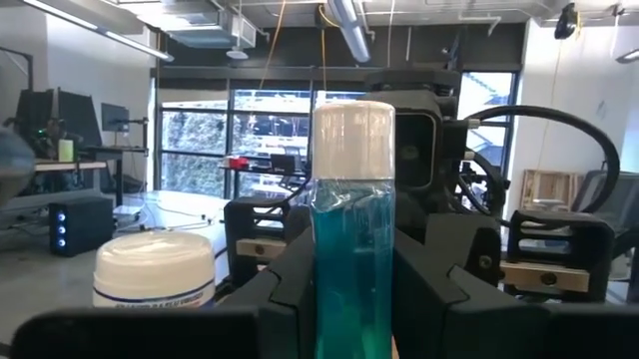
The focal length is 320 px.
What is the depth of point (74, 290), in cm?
242.4
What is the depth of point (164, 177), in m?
5.34
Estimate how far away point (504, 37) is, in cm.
392.4
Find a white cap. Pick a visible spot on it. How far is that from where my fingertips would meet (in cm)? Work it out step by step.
Where the fingertips would meet: at (351, 239), depth: about 11.0 cm
White cap: at (351, 141), depth: about 8.6 cm
Ahead = object depth - fingertip depth = 8.6 - 11.0 = -2.4 cm
Right of the fingertips: about -0.2 cm
Down from the fingertips: about -3.0 cm
Straight-line distance = sqrt(ahead^2 + right^2 + down^2) = sqrt((-2.4)^2 + (-0.2)^2 + (-3.0)^2) = 3.8 cm
